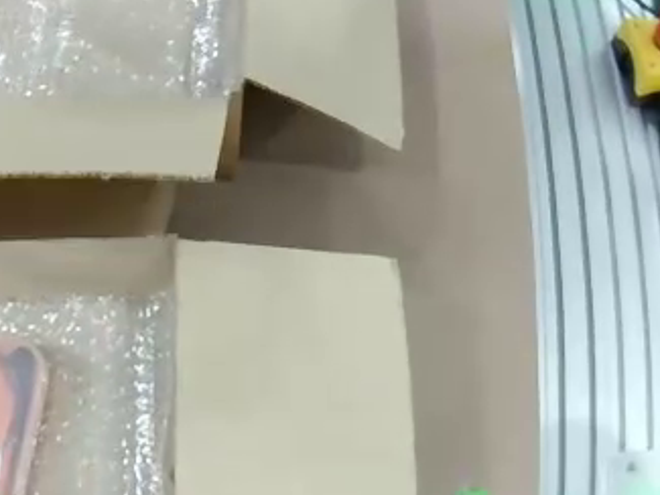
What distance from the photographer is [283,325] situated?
359 mm

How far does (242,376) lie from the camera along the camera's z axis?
34.1 cm

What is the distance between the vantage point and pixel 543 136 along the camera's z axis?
0.700m

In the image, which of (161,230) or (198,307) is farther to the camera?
(161,230)

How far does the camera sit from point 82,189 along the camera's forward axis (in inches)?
17.62

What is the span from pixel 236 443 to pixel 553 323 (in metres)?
0.389

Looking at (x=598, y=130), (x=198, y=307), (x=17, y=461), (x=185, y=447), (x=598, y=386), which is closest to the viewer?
(x=185, y=447)

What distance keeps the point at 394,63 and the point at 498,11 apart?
156mm

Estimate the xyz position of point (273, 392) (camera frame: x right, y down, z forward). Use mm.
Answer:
(-26, 68, 342)

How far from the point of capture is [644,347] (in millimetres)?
630

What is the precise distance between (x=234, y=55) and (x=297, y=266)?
135 millimetres

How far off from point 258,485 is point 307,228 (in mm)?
199

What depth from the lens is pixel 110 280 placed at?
1.354ft

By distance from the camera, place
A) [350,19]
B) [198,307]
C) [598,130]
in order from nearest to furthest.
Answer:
1. [198,307]
2. [350,19]
3. [598,130]

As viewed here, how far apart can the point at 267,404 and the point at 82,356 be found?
15.3cm

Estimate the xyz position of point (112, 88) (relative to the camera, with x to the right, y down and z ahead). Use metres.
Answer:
(-0.148, -0.113, 0.488)

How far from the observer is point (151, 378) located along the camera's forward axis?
16.95 inches

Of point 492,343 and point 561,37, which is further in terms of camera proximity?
point 561,37

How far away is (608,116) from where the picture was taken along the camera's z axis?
0.719m

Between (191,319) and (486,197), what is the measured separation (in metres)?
0.247

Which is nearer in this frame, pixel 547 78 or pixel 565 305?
pixel 565 305

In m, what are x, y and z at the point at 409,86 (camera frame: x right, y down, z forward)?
(0.059, -0.117, 0.528)

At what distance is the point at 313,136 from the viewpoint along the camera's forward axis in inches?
19.80
